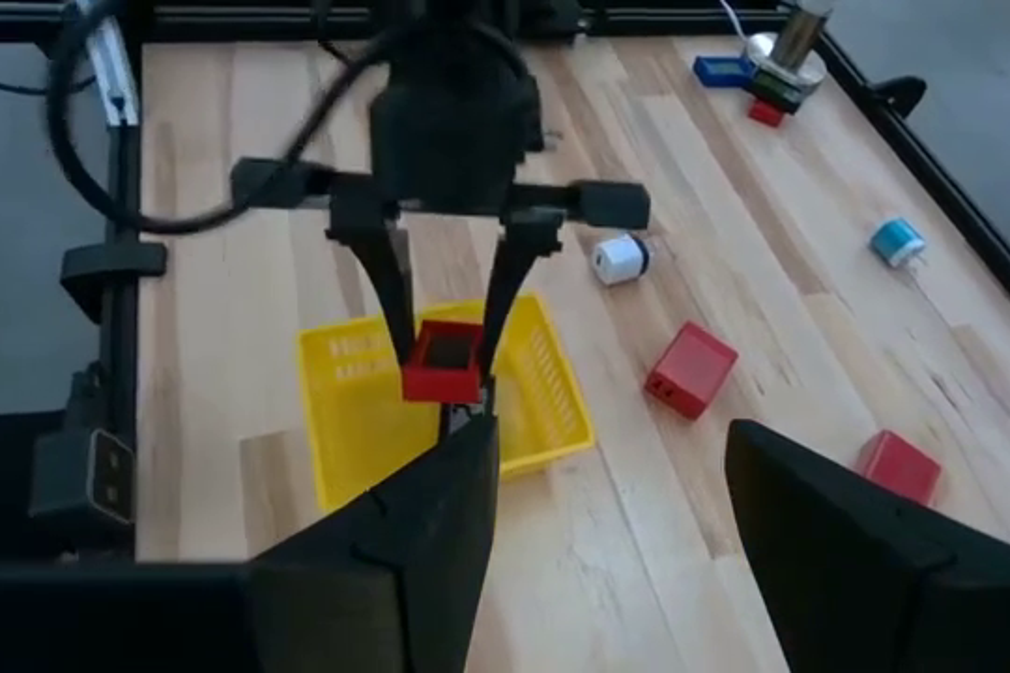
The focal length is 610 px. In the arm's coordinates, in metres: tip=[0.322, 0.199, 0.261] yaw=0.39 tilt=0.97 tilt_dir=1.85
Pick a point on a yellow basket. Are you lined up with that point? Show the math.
Yellow basket: at (373, 430)
Spot straight below the gripper: (500, 649)
Offset right in the picture ≈ -0.089 m
Offset up in the picture ≈ 0.122 m
Picture right, in the arm's axes = (cos(yaw), sin(yaw)) = (cos(0.39), sin(0.39)) = (0.925, 0.380)
Picture up, in the arm's axes = (-sin(yaw), cos(yaw)) = (-0.380, 0.925)
Move = offset right · picture right + offset up · picture up = -0.089 · (0.925, 0.380) + 0.122 · (-0.380, 0.925) = (-0.129, 0.079) m
Goal = tip + move = (0.322, 0.199) + (-0.129, 0.079) = (0.193, 0.278) m
Distance to move = √((-0.129)² + 0.079²) = 0.151 m
Lined up (within 0.02 m)? 0.151 ≥ 0.02, so no
